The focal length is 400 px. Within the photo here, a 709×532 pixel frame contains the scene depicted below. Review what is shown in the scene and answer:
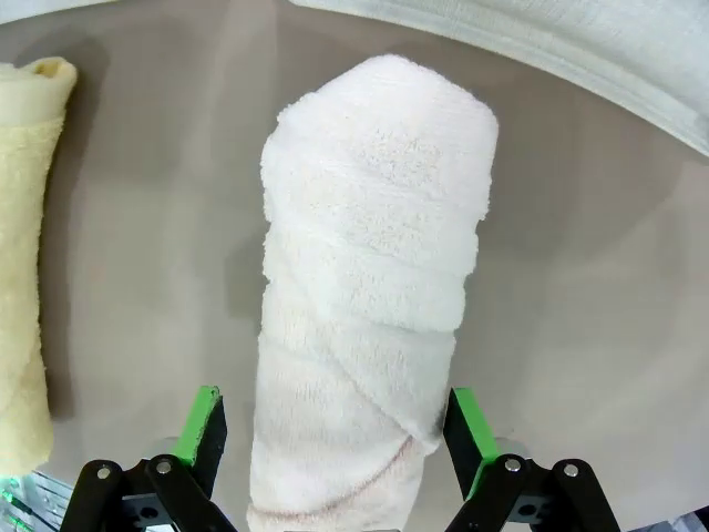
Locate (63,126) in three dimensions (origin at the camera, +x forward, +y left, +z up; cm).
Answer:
(15.0, 14.3, 7.2)

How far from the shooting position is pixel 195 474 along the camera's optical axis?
87 mm

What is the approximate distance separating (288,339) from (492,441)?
0.063 meters

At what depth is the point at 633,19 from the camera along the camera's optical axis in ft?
0.316

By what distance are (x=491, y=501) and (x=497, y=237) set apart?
120 mm

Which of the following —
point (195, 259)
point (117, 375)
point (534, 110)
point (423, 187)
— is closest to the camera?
point (423, 187)

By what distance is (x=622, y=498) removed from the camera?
236 millimetres

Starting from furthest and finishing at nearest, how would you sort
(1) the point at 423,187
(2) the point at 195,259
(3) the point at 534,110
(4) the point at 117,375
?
(4) the point at 117,375, (2) the point at 195,259, (3) the point at 534,110, (1) the point at 423,187

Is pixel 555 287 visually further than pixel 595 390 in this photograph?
No

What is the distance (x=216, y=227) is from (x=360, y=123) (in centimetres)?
10.0

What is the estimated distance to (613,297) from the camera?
179mm

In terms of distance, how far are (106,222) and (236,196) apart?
2.74 inches

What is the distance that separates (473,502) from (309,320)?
61mm

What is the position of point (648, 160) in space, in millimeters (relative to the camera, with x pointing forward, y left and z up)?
(156, -147, 57)

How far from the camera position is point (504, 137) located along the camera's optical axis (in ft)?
0.511

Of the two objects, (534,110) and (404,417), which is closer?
(404,417)

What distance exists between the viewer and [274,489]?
118 millimetres

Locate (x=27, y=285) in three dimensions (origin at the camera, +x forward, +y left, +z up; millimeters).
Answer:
(150, 162, -6)

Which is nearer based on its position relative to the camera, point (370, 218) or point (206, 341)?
point (370, 218)

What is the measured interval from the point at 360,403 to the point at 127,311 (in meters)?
0.139

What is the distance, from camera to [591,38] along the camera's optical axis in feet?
0.415

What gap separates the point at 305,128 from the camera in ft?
0.314

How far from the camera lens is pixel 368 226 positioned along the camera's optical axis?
0.097m
